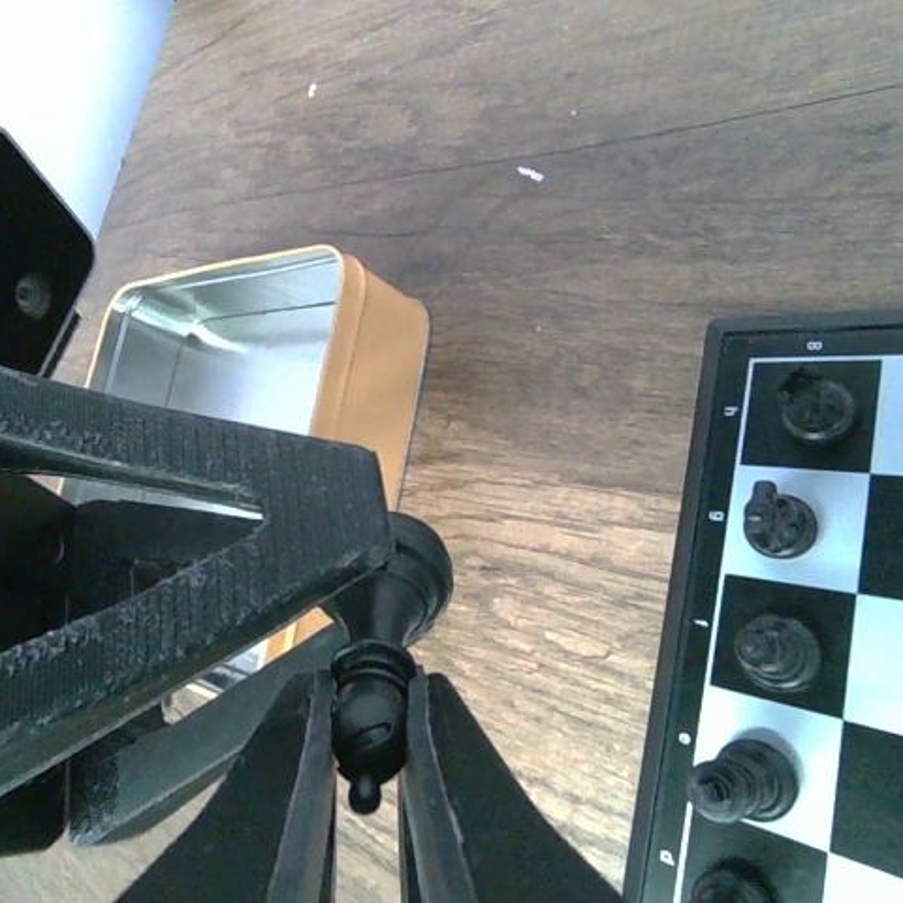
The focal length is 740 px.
For the tiny black pawn at [815, 403], is its width over 1 centimeter? Answer in JSON.
Answer:
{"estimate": true}
